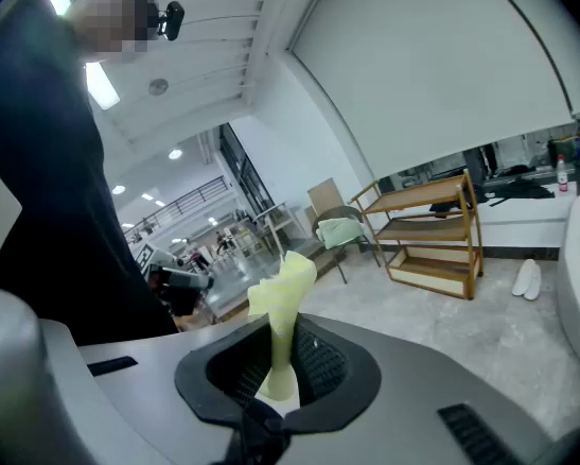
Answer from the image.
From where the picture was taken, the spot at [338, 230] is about 1.46 m away.
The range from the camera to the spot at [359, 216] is 1.56 m.
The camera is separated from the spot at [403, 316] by 0.84 m.
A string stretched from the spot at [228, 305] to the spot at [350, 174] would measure 2.10 m.
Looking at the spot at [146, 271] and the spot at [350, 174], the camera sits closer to the spot at [146, 271].
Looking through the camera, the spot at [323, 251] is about 2.25 m away.
